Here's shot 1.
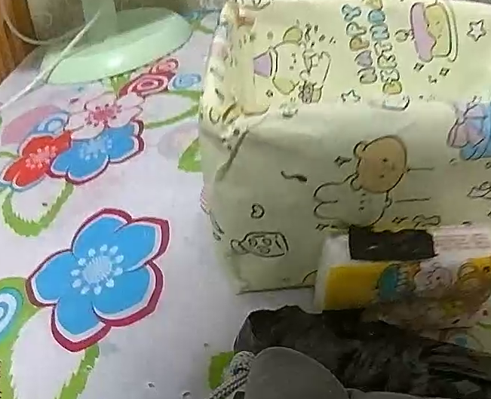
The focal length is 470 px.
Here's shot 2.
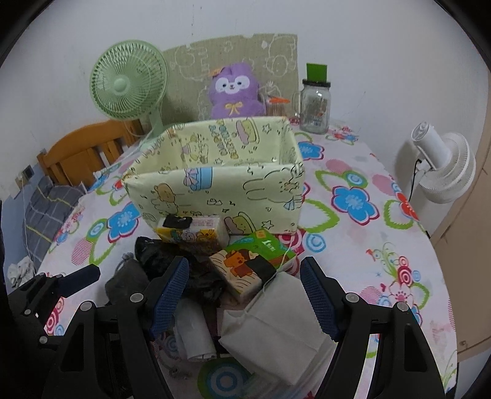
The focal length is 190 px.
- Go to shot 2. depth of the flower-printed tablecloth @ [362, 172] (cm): 31
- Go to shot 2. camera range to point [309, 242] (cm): 21
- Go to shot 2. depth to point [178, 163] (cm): 31
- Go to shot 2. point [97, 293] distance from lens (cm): 18
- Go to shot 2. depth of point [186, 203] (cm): 19
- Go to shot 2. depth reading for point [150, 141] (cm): 47
